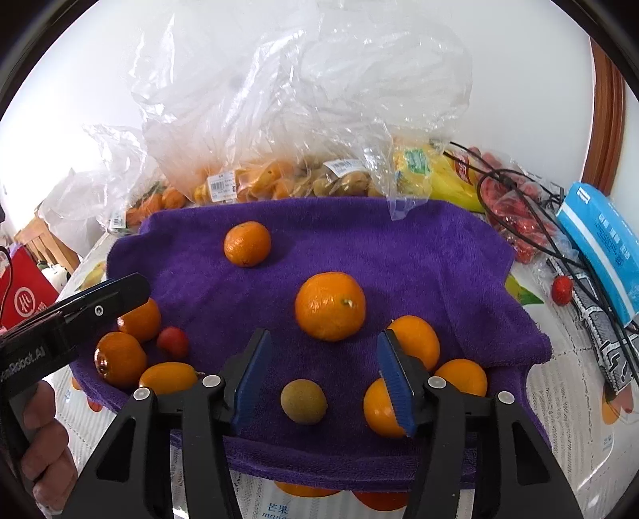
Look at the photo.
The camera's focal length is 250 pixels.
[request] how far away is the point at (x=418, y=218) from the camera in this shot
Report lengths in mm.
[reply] 200
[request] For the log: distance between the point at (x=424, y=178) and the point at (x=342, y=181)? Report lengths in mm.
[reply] 87
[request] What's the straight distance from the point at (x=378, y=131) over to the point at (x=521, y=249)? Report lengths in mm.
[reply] 175
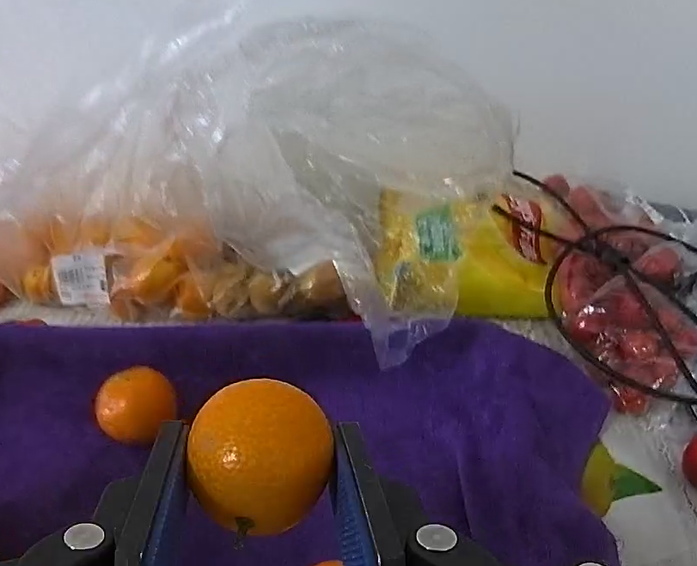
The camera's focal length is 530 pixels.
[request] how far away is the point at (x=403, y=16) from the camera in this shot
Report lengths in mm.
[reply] 352
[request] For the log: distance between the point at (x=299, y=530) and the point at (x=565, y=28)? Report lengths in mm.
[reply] 383
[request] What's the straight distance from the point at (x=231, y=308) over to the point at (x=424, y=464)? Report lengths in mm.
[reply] 156
